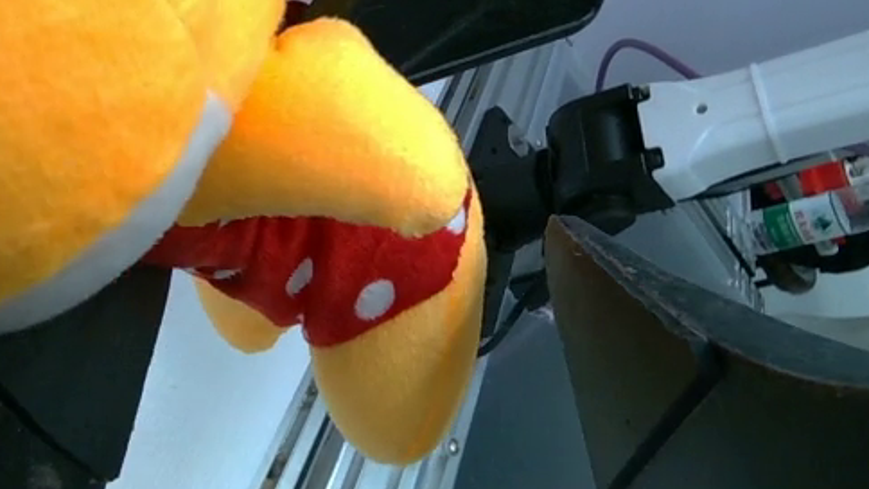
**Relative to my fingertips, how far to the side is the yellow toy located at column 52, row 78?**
Should be 2.1 cm left.

